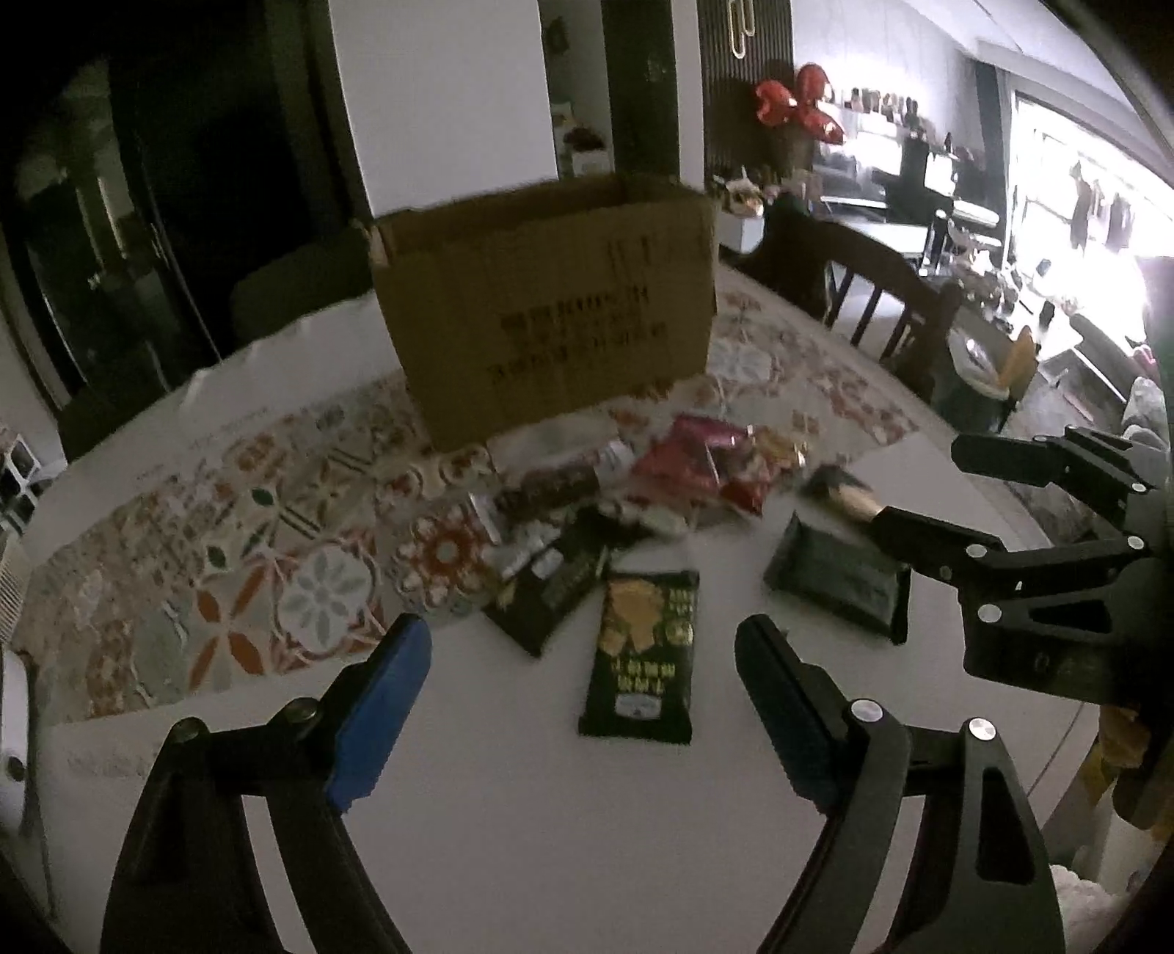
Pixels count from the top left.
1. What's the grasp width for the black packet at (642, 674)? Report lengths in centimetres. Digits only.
4.7
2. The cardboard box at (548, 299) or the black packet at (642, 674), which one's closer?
black packet
